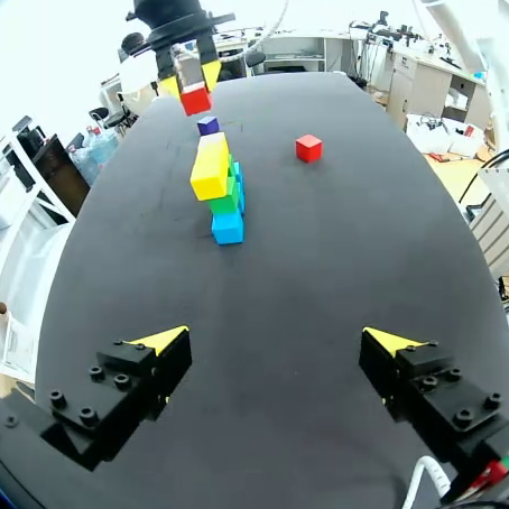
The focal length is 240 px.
Find the true width of the end blue cube at (227, 225). Report lengths in mm. Just the number.
Answer:
37
I need the actual distance from the yellow cube at (210, 172) to the red cube at (194, 94), not the on-screen one. Report lengths in mm. Just the number.
Answer:
98
How far from the camera would you say the end blue cube at (227, 225) is? Report lengths in mm. Just the number.
Answer:
261
